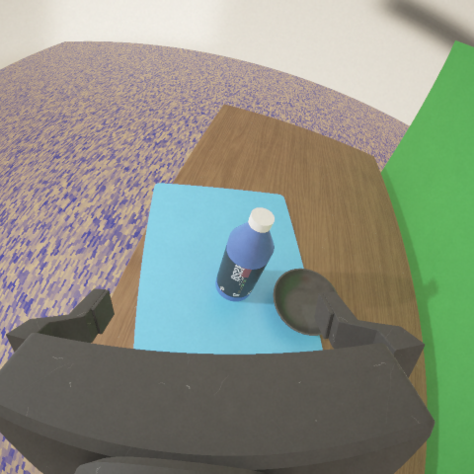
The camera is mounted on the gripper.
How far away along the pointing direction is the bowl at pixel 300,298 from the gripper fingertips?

approx. 291mm

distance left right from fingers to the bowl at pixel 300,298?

132mm right

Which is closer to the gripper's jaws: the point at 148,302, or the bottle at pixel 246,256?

the bottle at pixel 246,256

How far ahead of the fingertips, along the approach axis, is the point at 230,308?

approx. 258mm

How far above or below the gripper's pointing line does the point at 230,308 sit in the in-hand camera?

175mm down

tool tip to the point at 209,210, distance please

approx. 440mm

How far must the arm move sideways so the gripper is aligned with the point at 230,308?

7mm right

